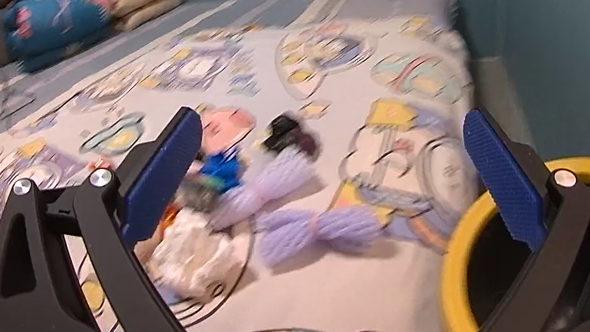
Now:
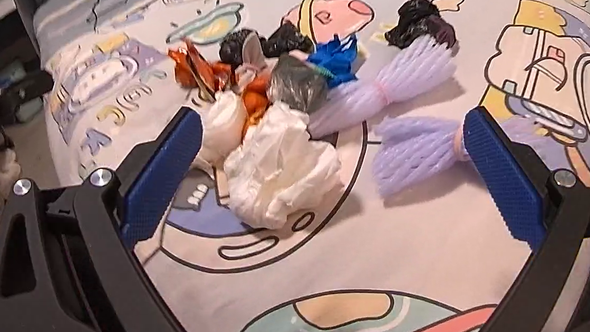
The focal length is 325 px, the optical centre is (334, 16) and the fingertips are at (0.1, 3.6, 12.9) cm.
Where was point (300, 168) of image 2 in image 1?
[207, 253]
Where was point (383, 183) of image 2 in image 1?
[266, 258]
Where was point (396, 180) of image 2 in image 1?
[275, 255]
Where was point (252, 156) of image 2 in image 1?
[172, 248]
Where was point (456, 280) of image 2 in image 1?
[332, 317]
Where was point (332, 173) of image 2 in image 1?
[229, 255]
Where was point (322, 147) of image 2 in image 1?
[220, 238]
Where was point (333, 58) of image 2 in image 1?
[221, 168]
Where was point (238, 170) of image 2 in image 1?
[165, 258]
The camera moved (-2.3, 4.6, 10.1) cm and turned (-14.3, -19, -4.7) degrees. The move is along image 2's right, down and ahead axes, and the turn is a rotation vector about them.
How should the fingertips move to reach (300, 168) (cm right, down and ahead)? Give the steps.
In image 1: (207, 253)
Lens distortion: too large to triangulate
Depth ≈ 19.6 cm
Right of the camera ≈ -2.2 cm
Down from the camera ≈ 10.0 cm
Offset = (right, down, depth) - fingertips = (-2.2, 10.0, 19.6) - (0.1, 3.6, 12.9) = (-2.3, 6.4, 6.7) cm
Would closing now pinch that exact spot? no
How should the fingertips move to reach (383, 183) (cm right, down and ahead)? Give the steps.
In image 1: (266, 258)
Lens distortion: too large to triangulate
Depth ≈ 19.7 cm
Right of the camera ≈ 3.3 cm
Down from the camera ≈ 11.3 cm
Offset = (right, down, depth) - fingertips = (3.3, 11.3, 19.7) - (0.1, 3.6, 12.9) = (3.2, 7.7, 6.8) cm
Would closing now pinch that exact spot? no
